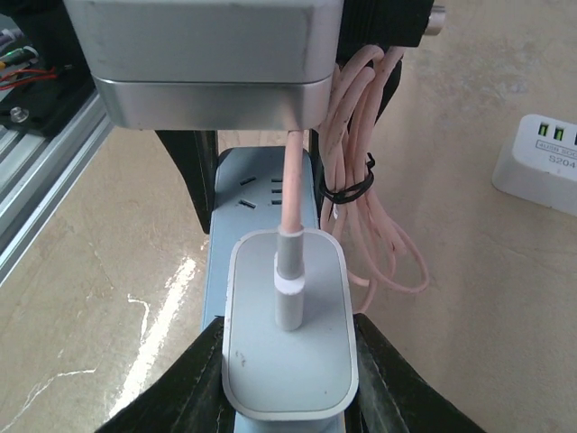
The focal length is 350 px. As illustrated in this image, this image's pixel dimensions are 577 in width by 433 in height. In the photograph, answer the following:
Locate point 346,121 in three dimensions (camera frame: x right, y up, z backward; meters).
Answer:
(0.018, 0.029, -0.111)

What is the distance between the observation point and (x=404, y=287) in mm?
219

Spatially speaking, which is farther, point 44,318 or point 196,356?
point 44,318

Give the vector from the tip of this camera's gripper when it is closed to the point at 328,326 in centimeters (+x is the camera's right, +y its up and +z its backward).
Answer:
(0.9, 0.7, 1.3)

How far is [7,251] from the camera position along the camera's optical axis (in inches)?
10.79

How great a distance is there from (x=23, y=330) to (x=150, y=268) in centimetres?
8.6

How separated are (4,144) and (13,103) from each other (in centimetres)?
4.1

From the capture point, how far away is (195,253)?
243mm

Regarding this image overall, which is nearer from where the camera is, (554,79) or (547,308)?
(547,308)

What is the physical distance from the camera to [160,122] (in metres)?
0.074

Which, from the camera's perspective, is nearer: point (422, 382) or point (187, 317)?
point (422, 382)

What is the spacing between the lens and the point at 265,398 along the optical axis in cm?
7.5

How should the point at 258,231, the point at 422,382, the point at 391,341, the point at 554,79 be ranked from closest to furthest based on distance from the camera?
1. the point at 422,382
2. the point at 258,231
3. the point at 391,341
4. the point at 554,79

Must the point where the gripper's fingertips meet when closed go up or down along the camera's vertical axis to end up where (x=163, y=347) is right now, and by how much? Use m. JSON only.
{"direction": "down", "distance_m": 0.047}

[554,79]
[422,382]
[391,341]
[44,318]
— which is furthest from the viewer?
[554,79]

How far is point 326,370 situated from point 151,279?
187 mm

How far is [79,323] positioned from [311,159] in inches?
7.33

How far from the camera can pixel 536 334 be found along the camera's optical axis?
0.200 m

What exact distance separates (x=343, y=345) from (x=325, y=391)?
0.010 meters

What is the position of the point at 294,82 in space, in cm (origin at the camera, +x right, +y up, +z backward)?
(0.1, 2.5, -6.7)

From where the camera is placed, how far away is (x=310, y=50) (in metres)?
0.063

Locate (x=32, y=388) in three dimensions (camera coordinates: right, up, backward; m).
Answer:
(-0.152, -0.103, -0.207)

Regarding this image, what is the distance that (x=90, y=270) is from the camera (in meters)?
0.243

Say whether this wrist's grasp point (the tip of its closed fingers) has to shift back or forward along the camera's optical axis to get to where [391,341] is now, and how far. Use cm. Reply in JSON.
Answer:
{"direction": "forward", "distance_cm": 10.9}

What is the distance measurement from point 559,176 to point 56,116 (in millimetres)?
396

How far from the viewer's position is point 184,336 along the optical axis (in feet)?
0.707

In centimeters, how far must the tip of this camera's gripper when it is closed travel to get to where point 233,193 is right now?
7.4
